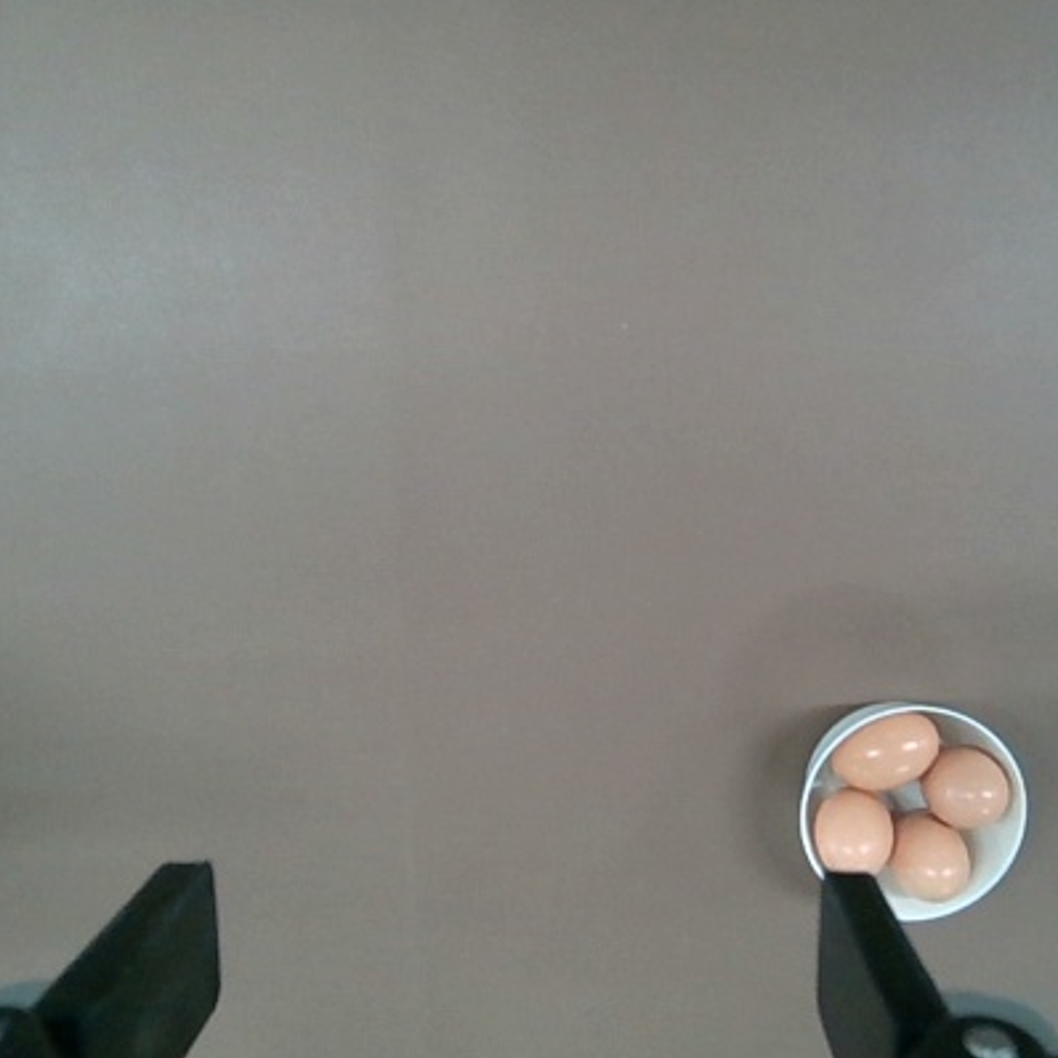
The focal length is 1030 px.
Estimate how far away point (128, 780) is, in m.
0.590
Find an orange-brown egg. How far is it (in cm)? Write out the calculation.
Location: (934, 859)
Opposite edges: (930, 817), (930, 899)
Span in the image = 899 − 817 = 82 px
Physical span ≈ 4.2 cm
Distance = focal length × physical span / span in the image = 1030 × 4.2 / 82 = 52.8 cm
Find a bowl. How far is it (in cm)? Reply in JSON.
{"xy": [992, 844], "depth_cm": 55.2}
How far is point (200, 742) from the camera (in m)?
0.587
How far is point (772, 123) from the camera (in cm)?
53.9
